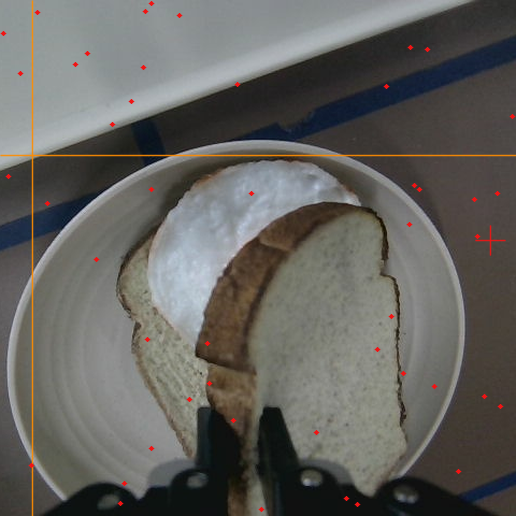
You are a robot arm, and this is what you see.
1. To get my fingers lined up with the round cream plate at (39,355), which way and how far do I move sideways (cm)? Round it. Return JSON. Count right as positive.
{"right_cm": -8}
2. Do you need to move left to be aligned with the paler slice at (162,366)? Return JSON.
{"value": true}
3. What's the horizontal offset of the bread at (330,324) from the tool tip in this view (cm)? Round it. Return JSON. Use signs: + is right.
{"right_cm": 3}
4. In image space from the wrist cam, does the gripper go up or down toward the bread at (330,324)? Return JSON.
{"value": "up"}
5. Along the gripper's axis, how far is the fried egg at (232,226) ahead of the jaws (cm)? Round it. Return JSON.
{"value_cm": 4}
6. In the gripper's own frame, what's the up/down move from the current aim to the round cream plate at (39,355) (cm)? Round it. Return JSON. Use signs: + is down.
{"down_cm": -1}
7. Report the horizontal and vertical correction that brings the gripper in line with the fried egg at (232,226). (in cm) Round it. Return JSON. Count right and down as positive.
{"right_cm": 0, "down_cm": -7}
